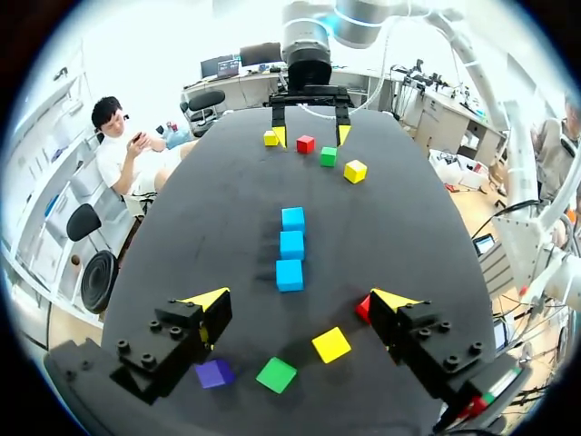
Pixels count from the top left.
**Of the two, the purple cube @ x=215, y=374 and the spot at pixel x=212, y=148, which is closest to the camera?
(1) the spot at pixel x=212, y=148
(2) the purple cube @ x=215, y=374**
2

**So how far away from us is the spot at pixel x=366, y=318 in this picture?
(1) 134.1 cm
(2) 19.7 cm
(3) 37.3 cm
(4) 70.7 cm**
2

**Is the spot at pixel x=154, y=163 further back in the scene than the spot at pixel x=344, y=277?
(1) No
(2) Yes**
2

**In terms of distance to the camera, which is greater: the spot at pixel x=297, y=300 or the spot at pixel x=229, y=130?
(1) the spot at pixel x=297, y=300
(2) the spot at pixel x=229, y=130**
2

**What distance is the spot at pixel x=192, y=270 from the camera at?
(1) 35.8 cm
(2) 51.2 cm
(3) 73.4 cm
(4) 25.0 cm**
4

